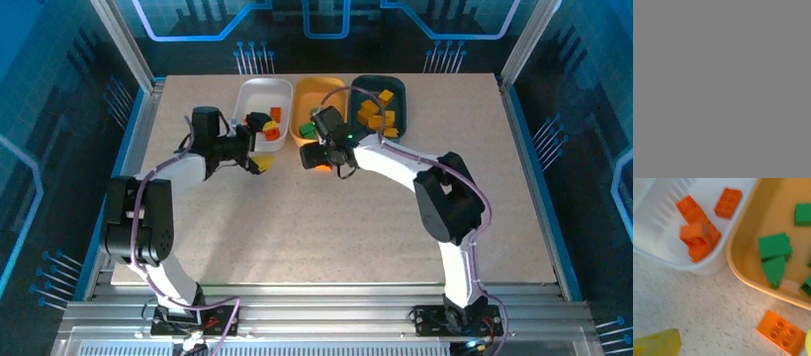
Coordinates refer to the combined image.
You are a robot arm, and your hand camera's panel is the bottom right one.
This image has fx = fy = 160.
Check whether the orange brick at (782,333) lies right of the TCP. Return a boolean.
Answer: true
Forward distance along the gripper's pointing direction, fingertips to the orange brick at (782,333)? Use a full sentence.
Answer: Moving straight along its axis, the tool tip reaches the level of the orange brick at (782,333) after 75 mm.
